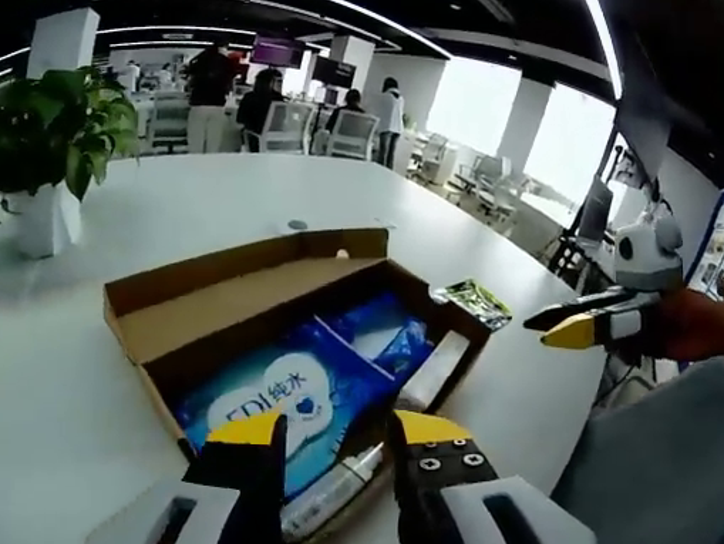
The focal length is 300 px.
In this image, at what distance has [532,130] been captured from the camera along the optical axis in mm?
4024

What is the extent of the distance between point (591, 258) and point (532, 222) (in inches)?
61.56

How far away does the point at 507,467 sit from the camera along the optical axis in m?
0.249

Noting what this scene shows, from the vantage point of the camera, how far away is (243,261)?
37.9cm

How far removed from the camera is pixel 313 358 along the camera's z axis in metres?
0.258

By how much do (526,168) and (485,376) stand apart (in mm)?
5013

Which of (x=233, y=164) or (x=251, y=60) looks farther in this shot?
(x=251, y=60)

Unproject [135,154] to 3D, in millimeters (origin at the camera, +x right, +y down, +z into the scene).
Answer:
(-386, -210, 383)

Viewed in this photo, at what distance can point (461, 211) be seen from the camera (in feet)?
3.383

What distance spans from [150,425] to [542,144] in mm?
5397

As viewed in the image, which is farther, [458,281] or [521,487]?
[458,281]

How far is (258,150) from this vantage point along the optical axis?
2.480m

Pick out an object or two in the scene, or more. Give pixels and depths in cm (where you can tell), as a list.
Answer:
- potted plant [32,150]
- white tube [433,370]: 26.7 cm

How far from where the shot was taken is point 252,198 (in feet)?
2.088

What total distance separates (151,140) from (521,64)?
561.3cm

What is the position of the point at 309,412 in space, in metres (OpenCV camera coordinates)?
(-0.041, 0.113, 0.221)

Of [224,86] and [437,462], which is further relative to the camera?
[224,86]

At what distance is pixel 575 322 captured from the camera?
20.2 centimetres
